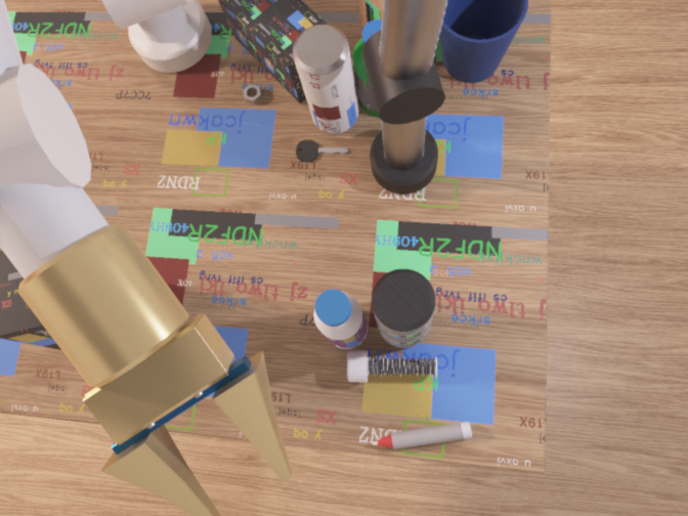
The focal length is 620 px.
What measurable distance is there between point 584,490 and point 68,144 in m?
1.167

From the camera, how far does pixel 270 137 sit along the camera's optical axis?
0.707 metres

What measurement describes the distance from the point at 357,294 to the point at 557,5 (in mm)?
1129

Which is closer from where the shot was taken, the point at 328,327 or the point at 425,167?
the point at 328,327

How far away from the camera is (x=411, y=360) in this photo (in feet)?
1.999

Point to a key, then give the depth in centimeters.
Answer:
[313, 151], 69.3 centimeters

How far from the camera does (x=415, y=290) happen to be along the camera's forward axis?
51.1cm

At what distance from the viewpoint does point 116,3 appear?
627 mm

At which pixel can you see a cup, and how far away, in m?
[478, 26], 0.695 m

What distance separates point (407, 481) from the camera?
123.1 cm

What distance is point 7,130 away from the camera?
0.304 meters

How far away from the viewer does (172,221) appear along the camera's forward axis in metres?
0.693

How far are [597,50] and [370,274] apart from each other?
1058 mm

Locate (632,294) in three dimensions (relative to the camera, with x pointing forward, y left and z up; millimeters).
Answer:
(1280, -586, -74)

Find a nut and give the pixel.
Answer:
(250, 90)

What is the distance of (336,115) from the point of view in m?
0.653

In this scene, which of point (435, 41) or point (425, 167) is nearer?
point (435, 41)

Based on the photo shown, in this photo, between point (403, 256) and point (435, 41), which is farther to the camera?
point (403, 256)

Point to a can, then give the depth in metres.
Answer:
[327,77], 0.580 metres

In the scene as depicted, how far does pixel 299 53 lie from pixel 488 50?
191 mm

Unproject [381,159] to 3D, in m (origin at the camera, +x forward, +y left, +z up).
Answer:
(0.649, -0.039, 0.103)
